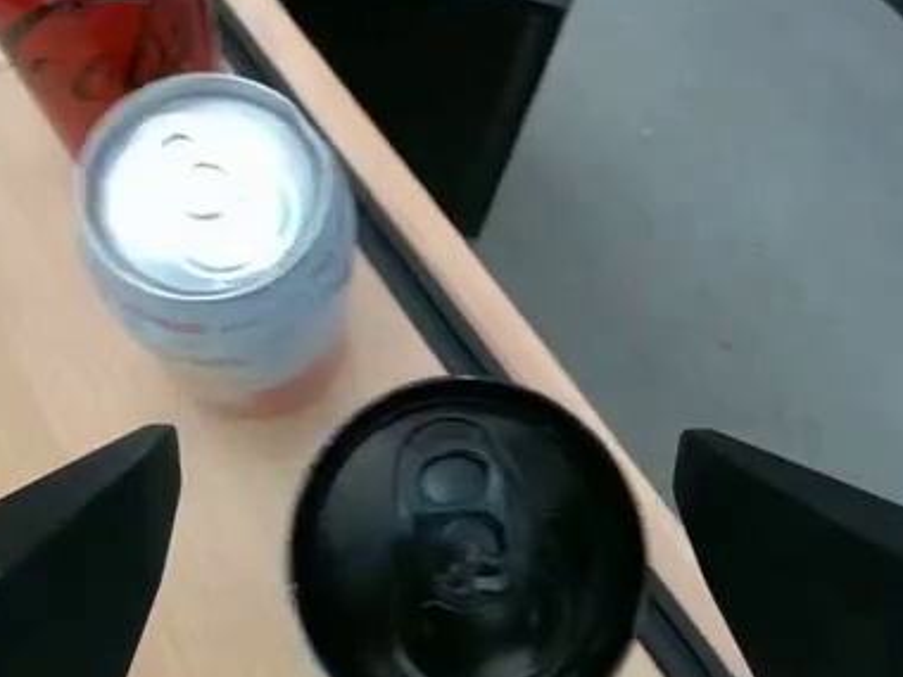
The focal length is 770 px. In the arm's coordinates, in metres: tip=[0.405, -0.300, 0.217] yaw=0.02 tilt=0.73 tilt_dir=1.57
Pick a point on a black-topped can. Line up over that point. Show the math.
Black-topped can: pixel (469, 559)
Where the gripper would land: (428, 477)
Gap right in the picture ~ 0.006 m
Gap up in the picture ~ -0.012 m
Picture right, in the arm's axes = (cos(yaw), sin(yaw)) = (cos(0.02), sin(0.02)) = (1.000, 0.020)
Picture up, in the arm's axes = (-sin(yaw), cos(yaw)) = (-0.020, 1.000)
Move = gap right * picture right + gap up * picture up = 0.006 * (1.000, 0.020) + (-0.012) * (-0.020, 1.000) = (0.006, -0.012) m
Target = tip + move = (0.405, -0.300) + (0.006, -0.012) = (0.411, -0.312) m
Length of the move = sqrt(0.006**2 + (-0.012)**2) = 0.013 m
Already lined up (within 0.02 m)? 0.013 < 0.02, so yes
